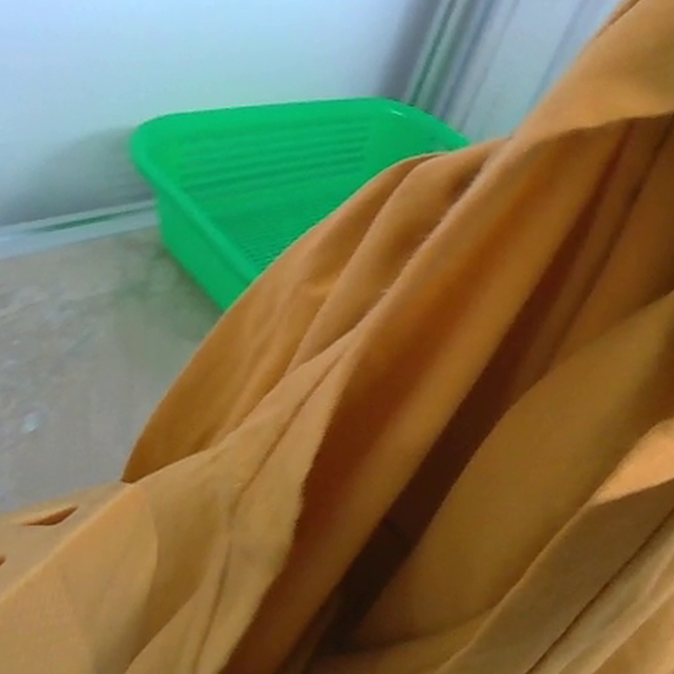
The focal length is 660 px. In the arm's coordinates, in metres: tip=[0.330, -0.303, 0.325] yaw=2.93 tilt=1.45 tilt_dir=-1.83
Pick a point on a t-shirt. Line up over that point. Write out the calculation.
T-shirt: at (556, 338)
Where the gripper would land: (332, 653)
Offset right in the image ≈ 0.016 m
Offset up in the image ≈ 0.022 m
Image right, in the arm's axes = (cos(yaw), sin(yaw)) = (cos(2.93), sin(2.93)) = (-0.978, 0.210)
Image up, in the arm's axes = (-sin(yaw), cos(yaw)) = (-0.210, -0.978)
Move = offset right × image right + offset up × image up = 0.016 × (-0.978, 0.210) + 0.022 × (-0.210, -0.978) = (-0.020, -0.018) m
New position = tip + move = (0.330, -0.303) + (-0.020, -0.018) = (0.310, -0.321) m
Length of the move = √((-0.020)² + (-0.018)²) = 0.027 m
Already lined up (within 0.02 m)? 0.027 ≥ 0.02, so no
